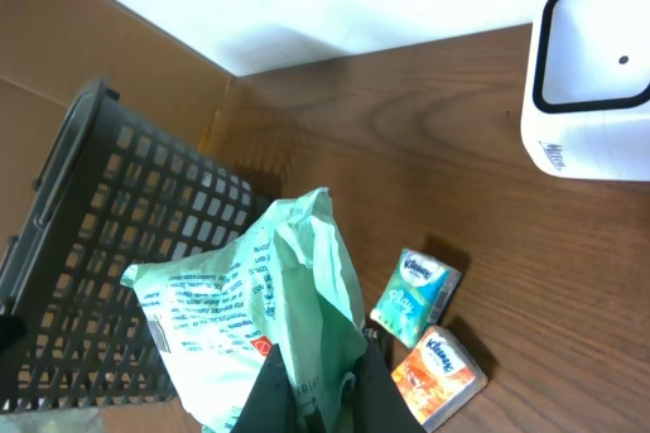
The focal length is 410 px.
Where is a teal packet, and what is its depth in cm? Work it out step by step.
Pixel: (424, 279)
Endpoints: (395, 335), (434, 259)
Size in pixels = √((434 - 395)² + (335 - 259)²) = 85 px
Physical size ≈ 7.3 cm
Distance from the camera = focal length · physical size / size in pixels = 410 · 7.3 / 85 = 35.2 cm
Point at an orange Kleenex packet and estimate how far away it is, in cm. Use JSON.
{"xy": [438, 378], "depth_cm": 31.1}
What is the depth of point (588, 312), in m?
0.278
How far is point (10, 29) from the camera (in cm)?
70.6
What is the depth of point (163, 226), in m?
0.512
